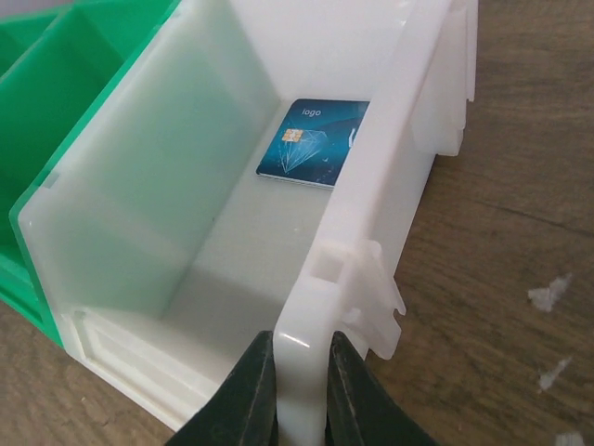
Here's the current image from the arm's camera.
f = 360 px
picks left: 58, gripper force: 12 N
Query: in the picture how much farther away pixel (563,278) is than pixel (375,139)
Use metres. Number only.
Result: 0.037
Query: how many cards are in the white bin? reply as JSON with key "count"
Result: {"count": 1}
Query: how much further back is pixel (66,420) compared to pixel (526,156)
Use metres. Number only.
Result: 0.028
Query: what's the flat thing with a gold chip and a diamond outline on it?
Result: It's a bank-style chip card.
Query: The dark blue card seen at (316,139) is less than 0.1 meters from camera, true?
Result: Nope
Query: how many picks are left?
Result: 58 picks
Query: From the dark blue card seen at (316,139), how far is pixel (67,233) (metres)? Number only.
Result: 0.120
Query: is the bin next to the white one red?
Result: No, it's green.
